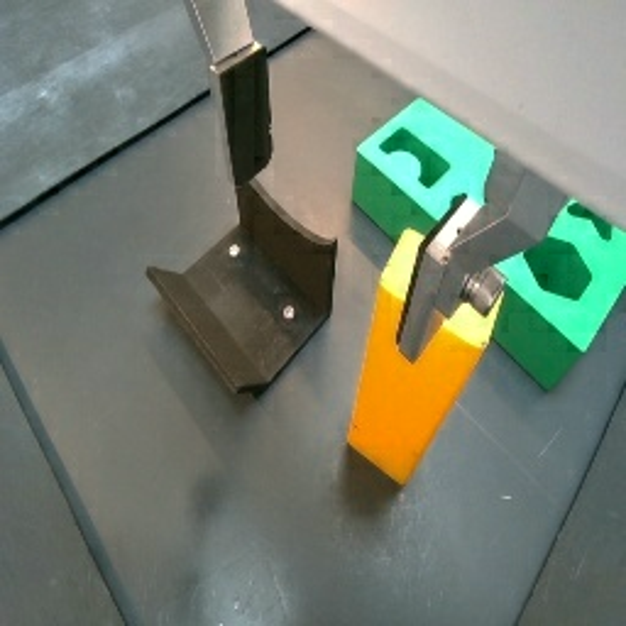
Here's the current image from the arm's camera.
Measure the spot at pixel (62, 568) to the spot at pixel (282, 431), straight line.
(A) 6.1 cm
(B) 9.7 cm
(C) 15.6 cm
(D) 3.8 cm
C
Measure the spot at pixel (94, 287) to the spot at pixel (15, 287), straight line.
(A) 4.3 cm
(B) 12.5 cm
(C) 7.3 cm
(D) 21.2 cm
C
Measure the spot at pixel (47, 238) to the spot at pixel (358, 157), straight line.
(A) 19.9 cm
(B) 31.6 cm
B
